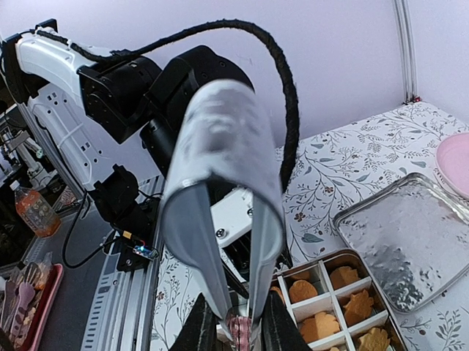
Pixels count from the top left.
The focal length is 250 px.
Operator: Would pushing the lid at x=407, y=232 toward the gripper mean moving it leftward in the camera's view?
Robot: Yes.
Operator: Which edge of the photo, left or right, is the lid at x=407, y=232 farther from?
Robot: Left.
